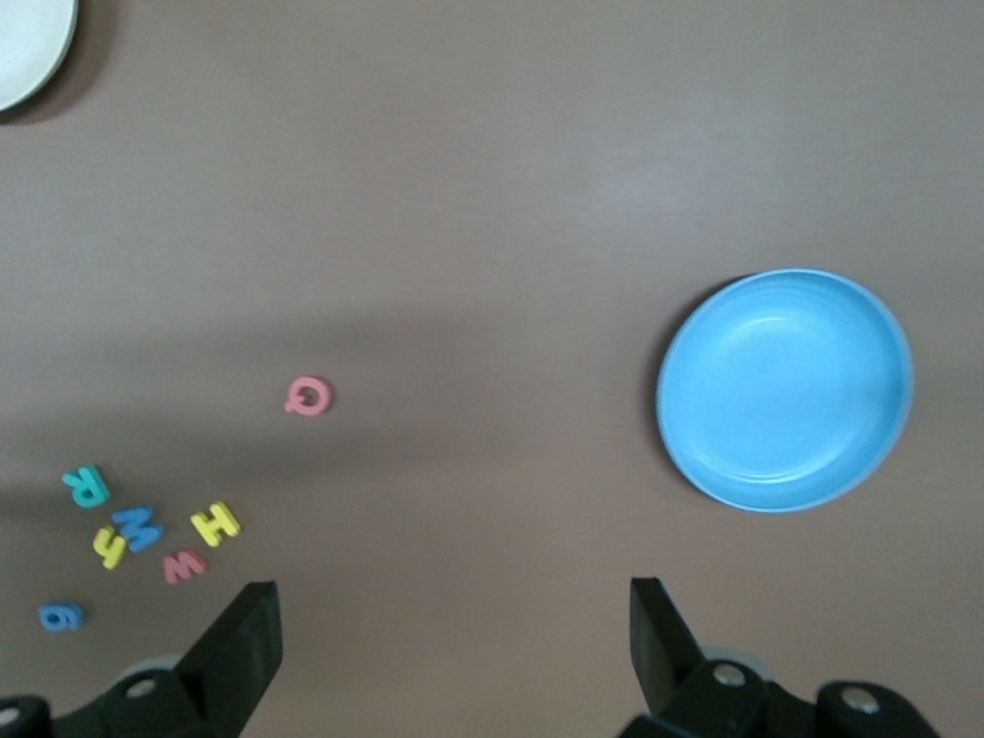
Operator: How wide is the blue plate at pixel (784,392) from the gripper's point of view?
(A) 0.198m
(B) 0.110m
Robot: A
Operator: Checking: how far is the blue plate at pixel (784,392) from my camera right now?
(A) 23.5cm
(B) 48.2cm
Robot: B
